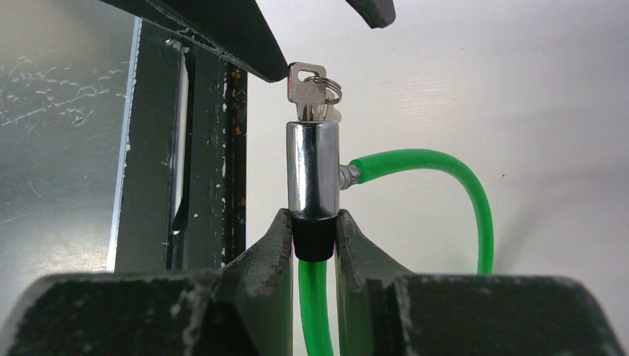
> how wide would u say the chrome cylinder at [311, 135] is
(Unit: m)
~0.020 m.
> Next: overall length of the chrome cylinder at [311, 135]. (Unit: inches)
~1.5 in.
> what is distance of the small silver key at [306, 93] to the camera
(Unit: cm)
~12.9 cm.
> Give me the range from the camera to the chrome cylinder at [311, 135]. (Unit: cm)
~12.0 cm.
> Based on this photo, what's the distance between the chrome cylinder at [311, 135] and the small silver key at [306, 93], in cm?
~2.1 cm.
